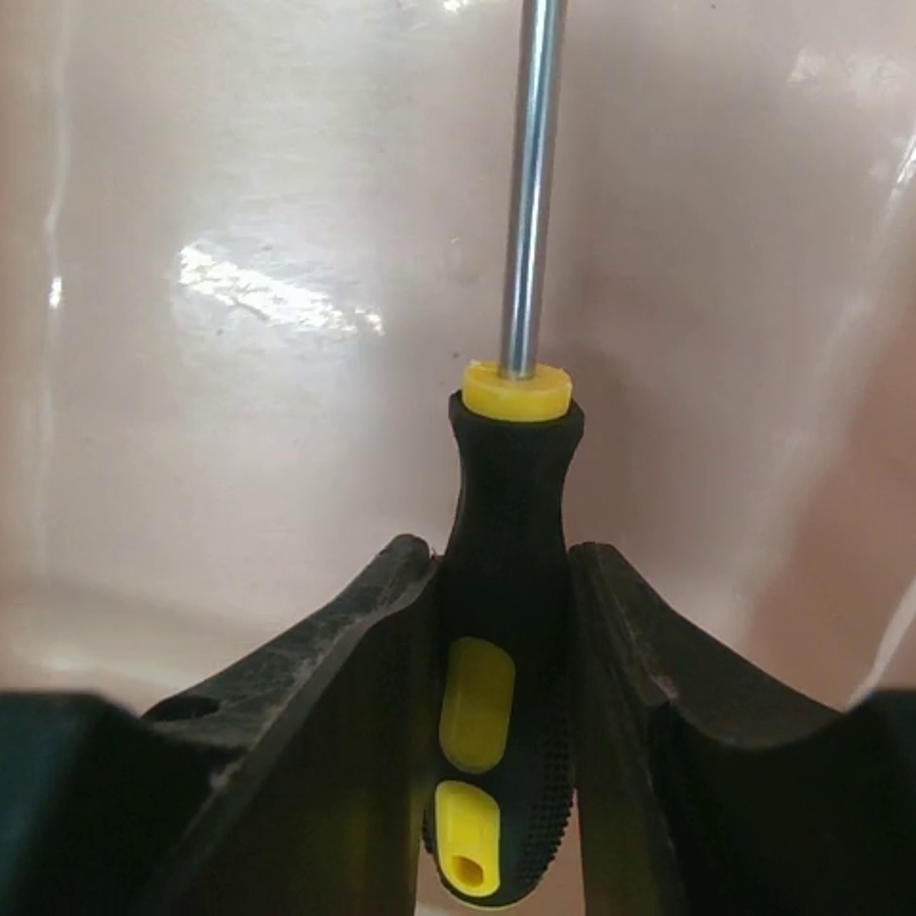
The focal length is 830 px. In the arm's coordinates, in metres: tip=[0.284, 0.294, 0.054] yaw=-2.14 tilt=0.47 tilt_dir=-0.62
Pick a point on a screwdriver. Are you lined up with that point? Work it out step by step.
Screwdriver: at (506, 573)
Where the gripper would land: (504, 555)
Offset right in the picture ≈ 0.000 m
Offset up in the picture ≈ 0.013 m (measured parallel to the ground, though from here the point appears below the landing spot)
Picture right, in the arm's axes = (cos(yaw), sin(yaw)) = (cos(-2.14), sin(-2.14)) = (-0.539, -0.842)
Picture up, in the arm's axes = (-sin(yaw), cos(yaw)) = (0.842, -0.539)
Move = offset right · picture right + offset up · picture up = 0.000 · (-0.539, -0.842) + 0.013 · (0.842, -0.539) = (0.011, -0.007) m
Goal = tip + move = (0.284, 0.294) + (0.011, -0.007) = (0.295, 0.287) m
Length of the move = √(0.011² + (-0.007)²) = 0.013 m
Lined up (within 0.02 m)? 0.013 < 0.02, so yes
